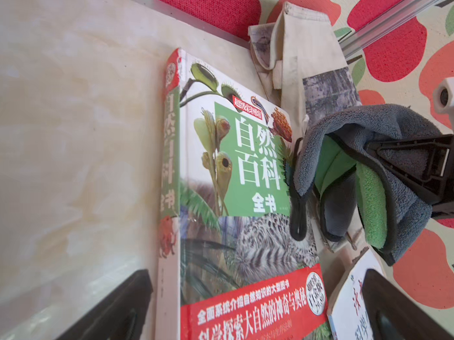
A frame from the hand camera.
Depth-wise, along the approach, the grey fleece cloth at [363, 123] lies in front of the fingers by 145 mm.
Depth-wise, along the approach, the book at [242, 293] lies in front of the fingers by 39 mm.
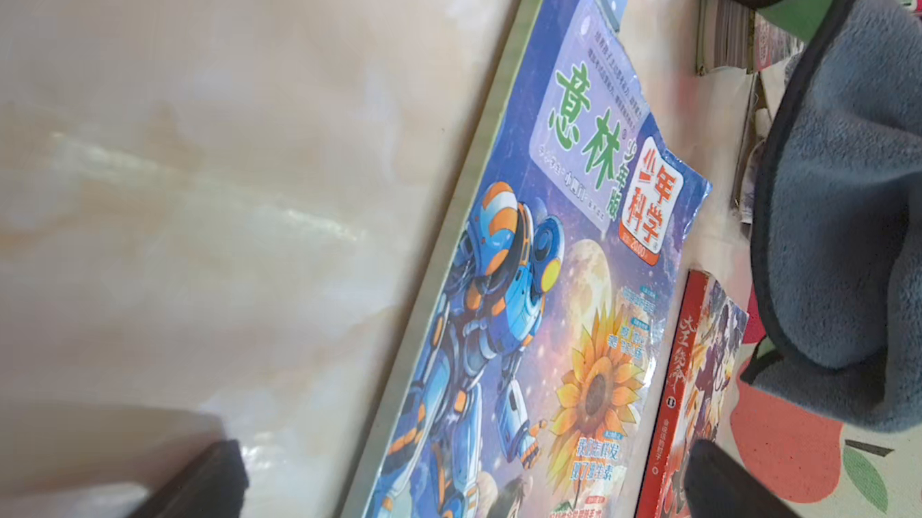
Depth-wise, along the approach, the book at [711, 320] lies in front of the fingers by 233 mm.
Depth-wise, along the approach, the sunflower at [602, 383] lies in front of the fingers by 101 mm.
